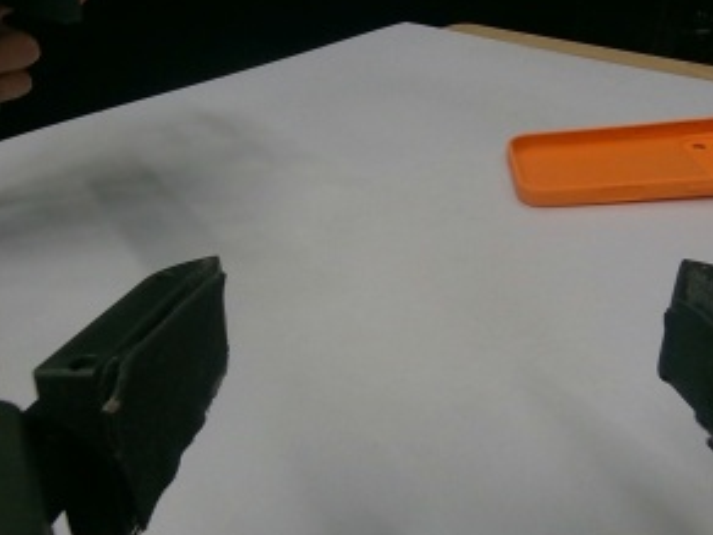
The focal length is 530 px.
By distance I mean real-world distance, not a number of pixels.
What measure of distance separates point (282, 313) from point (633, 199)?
195 millimetres

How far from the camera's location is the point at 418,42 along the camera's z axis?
1.887 ft

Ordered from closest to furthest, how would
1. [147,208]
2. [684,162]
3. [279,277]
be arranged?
[279,277] → [684,162] → [147,208]

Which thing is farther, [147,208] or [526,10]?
[526,10]

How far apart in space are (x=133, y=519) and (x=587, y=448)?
0.15m

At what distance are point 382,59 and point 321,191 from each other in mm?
269

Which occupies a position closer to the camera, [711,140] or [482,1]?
[711,140]

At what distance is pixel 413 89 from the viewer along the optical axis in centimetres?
46.1

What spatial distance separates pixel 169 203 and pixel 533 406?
26.4 cm

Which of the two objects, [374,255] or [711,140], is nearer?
[374,255]

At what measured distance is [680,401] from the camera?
0.586 feet

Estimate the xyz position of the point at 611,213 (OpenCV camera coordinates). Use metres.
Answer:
(0.136, -0.029, 0.273)

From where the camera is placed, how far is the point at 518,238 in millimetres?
268

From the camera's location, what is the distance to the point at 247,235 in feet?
1.01

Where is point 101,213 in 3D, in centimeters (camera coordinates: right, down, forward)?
(-16.5, -3.5, 35.4)

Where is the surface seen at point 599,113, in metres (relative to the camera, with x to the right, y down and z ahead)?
(0.177, -0.112, 0.373)

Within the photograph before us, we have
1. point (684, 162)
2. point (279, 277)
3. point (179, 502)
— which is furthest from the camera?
point (684, 162)

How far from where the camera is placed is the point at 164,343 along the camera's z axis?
2.87 inches

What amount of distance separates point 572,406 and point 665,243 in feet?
0.37

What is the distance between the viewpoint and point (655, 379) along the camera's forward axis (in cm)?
18.7

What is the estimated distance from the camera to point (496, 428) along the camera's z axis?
18.3 cm

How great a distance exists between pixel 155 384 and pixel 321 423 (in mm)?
134

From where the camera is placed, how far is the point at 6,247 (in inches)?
13.29
